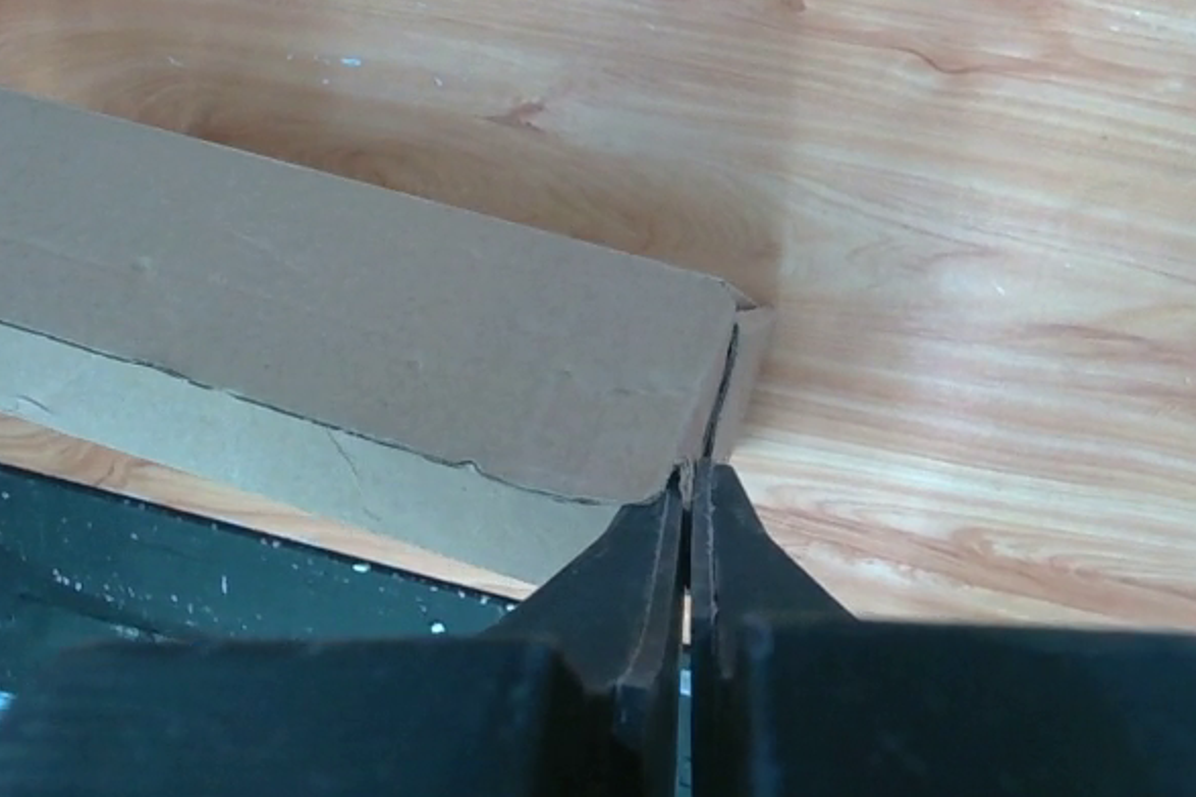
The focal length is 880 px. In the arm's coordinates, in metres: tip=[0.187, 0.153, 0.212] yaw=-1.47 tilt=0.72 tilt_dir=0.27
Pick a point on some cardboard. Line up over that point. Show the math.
Cardboard: pixel (392, 359)
Where the gripper would land: (754, 341)
Offset right in the image ≈ -0.042 m
Offset up in the image ≈ 0.022 m, ignoring height (the point only appears below the landing spot because of the viewpoint)
Image right, in the arm's axes = (cos(yaw), sin(yaw)) = (cos(-1.47), sin(-1.47)) = (0.101, -0.995)
Image up, in the arm's axes = (-sin(yaw), cos(yaw)) = (0.995, 0.101)
Move = offset right · image right + offset up · image up = -0.042 · (0.101, -0.995) + 0.022 · (0.995, 0.101) = (0.018, 0.044) m
Target = tip + move = (0.187, 0.153) + (0.018, 0.044) = (0.205, 0.197) m
Length of the move = √(0.018² + 0.044²) = 0.048 m
Already lined up (within 0.02 m)? 0.048 ≥ 0.02, so no
